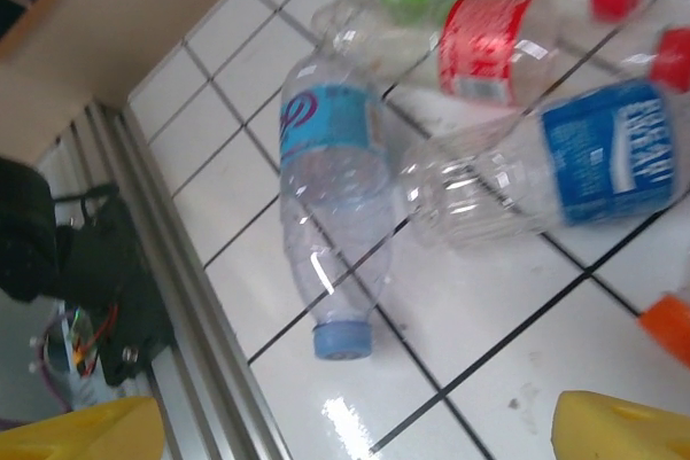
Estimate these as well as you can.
Input: In the photo, is the blue-labelled bottle located at (542, 172) right or left of the light-blue-labelled bottle located at (330, 178)?
Output: right
Input: Which way in the image should the gripper move, vertically, to back off from the blue-labelled bottle located at (542, 172)? Reply with up or down.
Output: down
